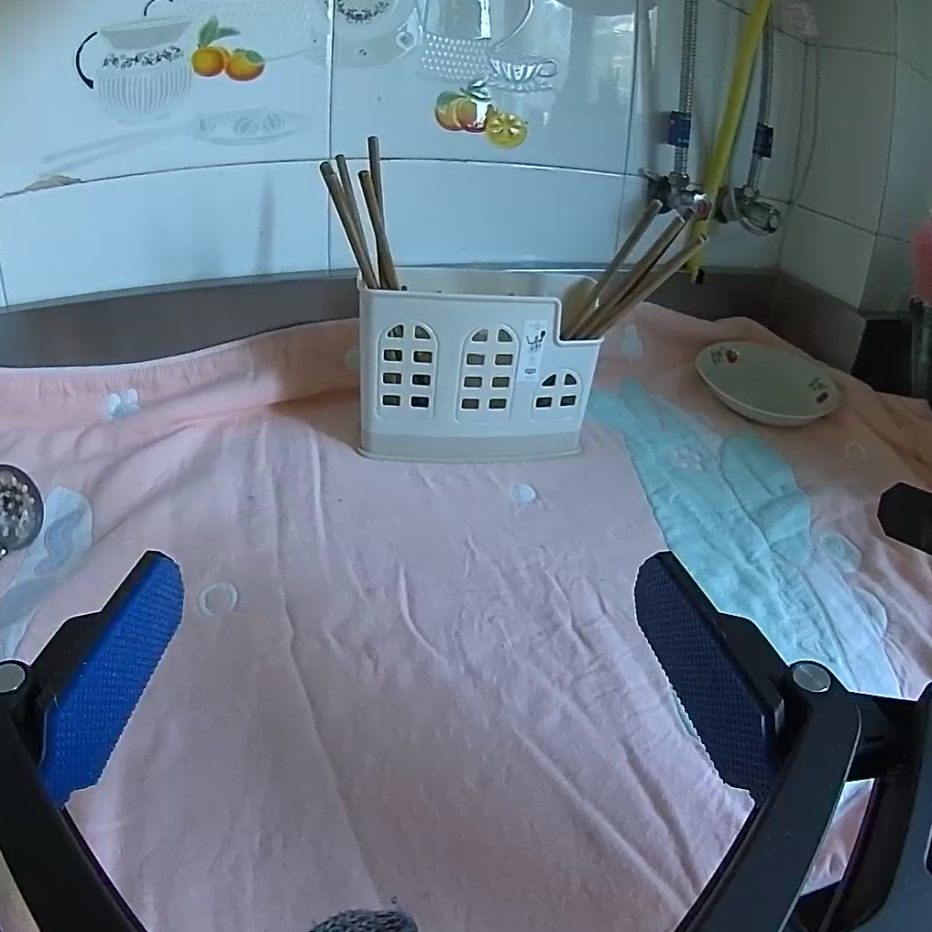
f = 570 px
How far back from the lens is the small white dish? Give it in inches. Leave out the unit. 22.9
how wide the white utensil holder is? Give it in inches. Leave out the unit. 7.4
I'm trying to tell which is farther from the camera, the wooden chopstick @ (345, 201) or the white utensil holder. white utensil holder
